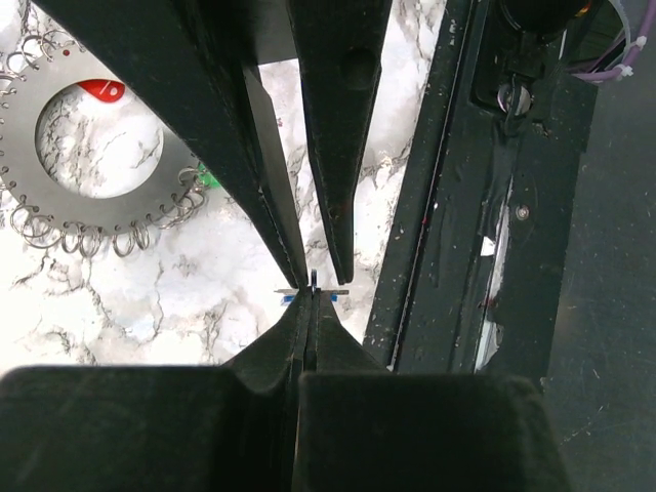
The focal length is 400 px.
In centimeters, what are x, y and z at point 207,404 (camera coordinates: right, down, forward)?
(-1.1, 1.3, 3.5)

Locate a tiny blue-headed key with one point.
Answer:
[288,297]

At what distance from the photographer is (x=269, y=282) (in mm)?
298

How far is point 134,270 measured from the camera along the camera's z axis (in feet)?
0.93

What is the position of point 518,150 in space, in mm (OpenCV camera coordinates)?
(159, -86, 339)

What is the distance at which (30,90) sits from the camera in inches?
10.96

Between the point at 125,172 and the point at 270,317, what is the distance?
5.86 inches

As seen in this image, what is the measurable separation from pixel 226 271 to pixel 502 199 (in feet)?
0.76

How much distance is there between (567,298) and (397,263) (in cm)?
14.8

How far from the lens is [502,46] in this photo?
344 mm

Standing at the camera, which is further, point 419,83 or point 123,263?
point 419,83

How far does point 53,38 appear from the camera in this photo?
11.50 inches

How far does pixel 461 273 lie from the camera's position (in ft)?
1.06

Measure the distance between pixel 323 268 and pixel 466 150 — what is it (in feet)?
0.52

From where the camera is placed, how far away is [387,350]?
1.025 ft

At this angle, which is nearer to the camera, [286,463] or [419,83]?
[286,463]

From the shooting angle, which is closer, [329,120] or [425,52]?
[329,120]

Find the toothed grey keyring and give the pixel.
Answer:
(97, 214)

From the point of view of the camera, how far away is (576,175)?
345 millimetres
